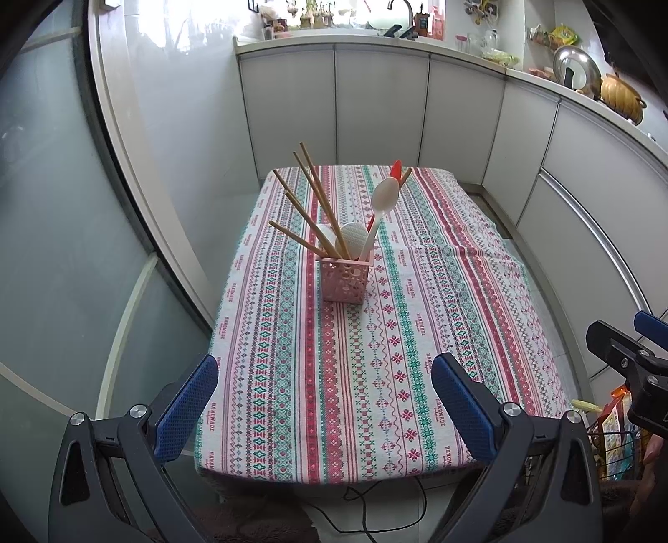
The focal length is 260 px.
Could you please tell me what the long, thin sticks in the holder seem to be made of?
They seem to be made of wood or bamboo.

Along the optical axis, what's the offset from the red spoon at column 395, row 170 to the surface at column 241, row 317, in cm? Leave out the unit.
8.6

Depth estimate for the surface at column 292, row 188, please. (Unit: cm) Leave out the unit.
66.6

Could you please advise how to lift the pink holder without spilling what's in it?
Keep it upright and lift gently.

Please estimate how far the white spoon at column 383, row 200 lies from the white rice paddle at column 355, row 239. (Unit: cm) Leave out the unit.
6.6

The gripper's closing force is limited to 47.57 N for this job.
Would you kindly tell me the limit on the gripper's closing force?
47.57 N

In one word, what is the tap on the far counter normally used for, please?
Water

What's the straight distance from the surface at column 152, row 255 over to the striped tablecloth at column 375, row 376, in cm? Leave out the unit.
37.5

